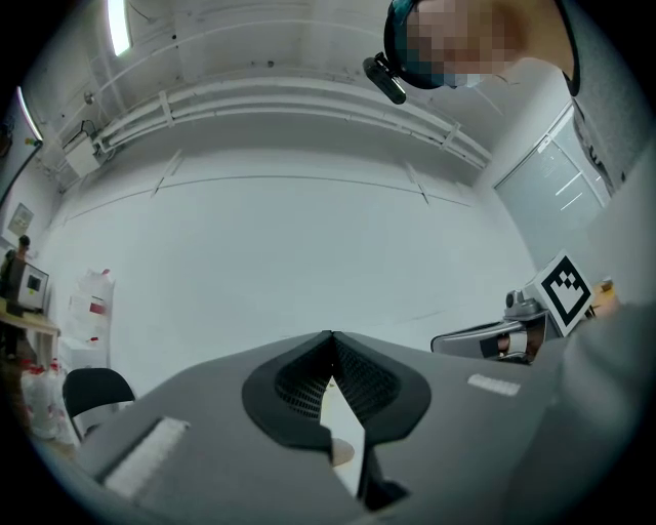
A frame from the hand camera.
the surface at <302, 149> camera depth: 122.2 cm.
the surface at <316, 249> depth from viewpoint: 85.5 cm.
nearer to lens (the surface at <341, 318> / the surface at <407, 153>): The surface at <341, 318>.
